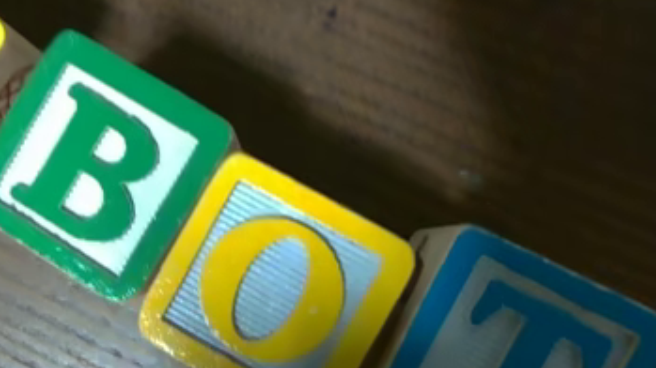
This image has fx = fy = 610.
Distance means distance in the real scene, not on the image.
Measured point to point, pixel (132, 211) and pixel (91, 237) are 0.3 inches apart.
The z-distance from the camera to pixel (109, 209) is 3.2 inches.
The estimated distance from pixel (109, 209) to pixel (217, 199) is 0.6 inches.
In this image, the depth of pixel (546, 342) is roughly 3.3 inches.
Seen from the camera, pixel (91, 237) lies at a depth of 3.2 inches.
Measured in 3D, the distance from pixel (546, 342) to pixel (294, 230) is 1.4 inches.
